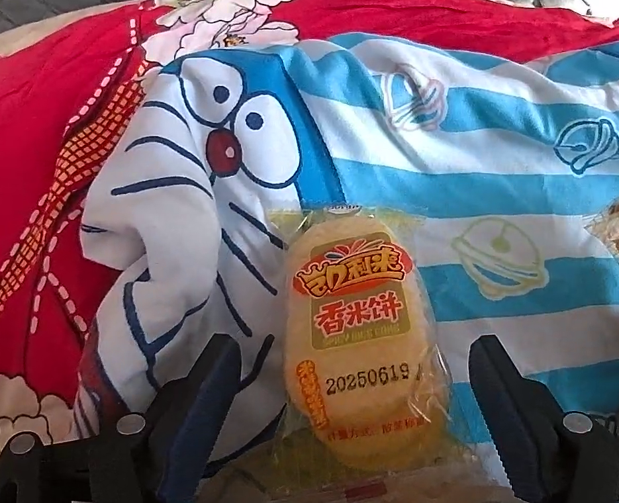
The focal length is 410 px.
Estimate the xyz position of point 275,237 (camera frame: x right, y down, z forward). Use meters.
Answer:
(-0.012, -0.005, 0.145)

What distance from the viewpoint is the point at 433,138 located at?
6.05 inches

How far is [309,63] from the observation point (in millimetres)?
147

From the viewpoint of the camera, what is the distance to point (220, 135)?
0.141 meters

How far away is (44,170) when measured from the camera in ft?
0.559

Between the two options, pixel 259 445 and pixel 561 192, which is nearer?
pixel 259 445

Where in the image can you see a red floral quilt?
(1,191)

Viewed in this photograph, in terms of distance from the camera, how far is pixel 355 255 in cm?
12.0

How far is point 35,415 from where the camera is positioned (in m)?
0.119

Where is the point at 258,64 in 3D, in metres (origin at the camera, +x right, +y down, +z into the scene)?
(-0.021, -0.072, 0.146)

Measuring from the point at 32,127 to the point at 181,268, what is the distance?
0.161 meters

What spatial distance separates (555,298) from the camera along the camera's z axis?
13.8cm

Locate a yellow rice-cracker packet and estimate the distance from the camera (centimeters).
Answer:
(359, 343), 10.0 centimeters

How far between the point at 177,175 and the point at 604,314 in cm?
16.6

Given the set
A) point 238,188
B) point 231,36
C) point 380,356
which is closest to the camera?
point 380,356

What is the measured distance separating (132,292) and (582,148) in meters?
0.180

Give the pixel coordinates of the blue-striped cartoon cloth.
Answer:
(498, 151)

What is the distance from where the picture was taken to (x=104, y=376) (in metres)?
0.094

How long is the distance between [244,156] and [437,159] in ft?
0.247

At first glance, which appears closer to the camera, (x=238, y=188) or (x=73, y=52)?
(x=238, y=188)
